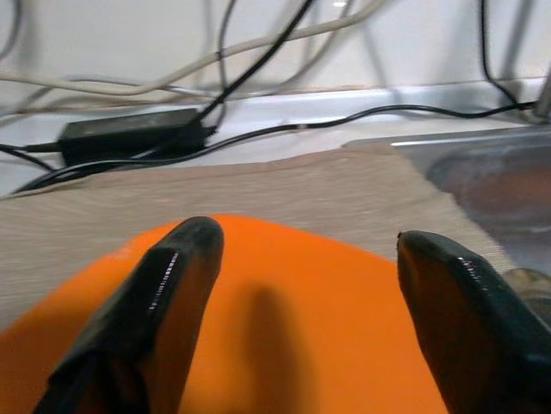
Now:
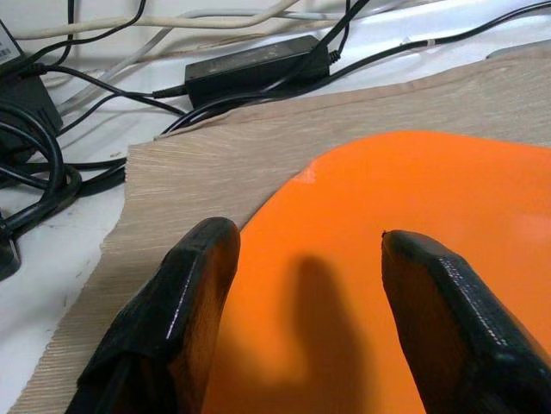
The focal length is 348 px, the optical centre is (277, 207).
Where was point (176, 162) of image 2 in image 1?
[16, 225]
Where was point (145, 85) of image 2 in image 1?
[23, 136]
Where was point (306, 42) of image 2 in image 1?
[187, 115]
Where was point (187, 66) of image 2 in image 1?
[69, 124]
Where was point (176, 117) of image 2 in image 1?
[43, 173]
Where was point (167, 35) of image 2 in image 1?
[49, 93]
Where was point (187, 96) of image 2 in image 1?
[61, 153]
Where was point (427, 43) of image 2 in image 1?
[298, 127]
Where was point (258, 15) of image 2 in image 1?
[143, 86]
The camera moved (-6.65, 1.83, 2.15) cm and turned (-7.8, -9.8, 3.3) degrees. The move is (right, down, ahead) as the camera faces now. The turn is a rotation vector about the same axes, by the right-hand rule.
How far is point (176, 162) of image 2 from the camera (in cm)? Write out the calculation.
Match in image 1: (16, 225)
Lens distortion: small
With the camera's turn undone = (16, 225) rotated by (7.8, 9.8, -3.3) degrees = (99, 190)
Parallax in x = 99 - 176 = -77 px
Pixels from centre = 99 - 277 = -178 px
Depth = (focal length * move right - pixels from centre * move ahead) / parallax = (348 * (-6.65) - (-178) * 2.15) / (-77) = (-2314.2 - (-382.7)) / (-77) = -1931.5 / (-77) = 25.1 cm
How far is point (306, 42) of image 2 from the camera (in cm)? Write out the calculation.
Match in image 1: (187, 115)
Lens distortion: small
With the camera's turn undone = (187, 115) rotated by (7.8, 9.8, -3.3) degrees = (239, 70)
Parallax in x = 239 - 306 = -67 px
Pixels from centre = 239 - 277 = -38 px
Depth = (focal length * move right - pixels from centre * move ahead) / parallax = (348 * (-6.65) - (-38) * 2.15) / (-67) = (-2314.2 - (-81.7)) / (-67) = -2232.5 / (-67) = 33.3 cm
